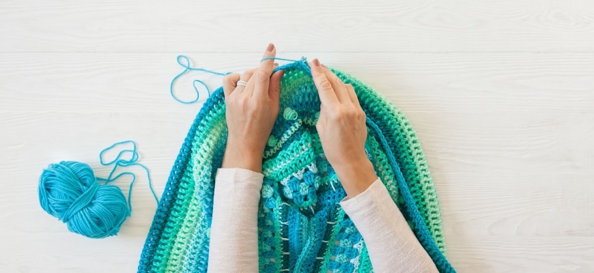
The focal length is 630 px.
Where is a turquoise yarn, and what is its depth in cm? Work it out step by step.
Position in the image: (91, 195)
Edges: (41, 207), (149, 175)
Size in the image = sqrt((149 - 41)^2 + (207 - 175)^2) = 113 px
Physical size: about 17.0 cm
Distance from the camera = focal length * physical size / size in the image = 630 * 17.0 / 113 = 94.8 cm
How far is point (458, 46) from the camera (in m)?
1.014
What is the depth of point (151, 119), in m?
1.004
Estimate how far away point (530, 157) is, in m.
1.016
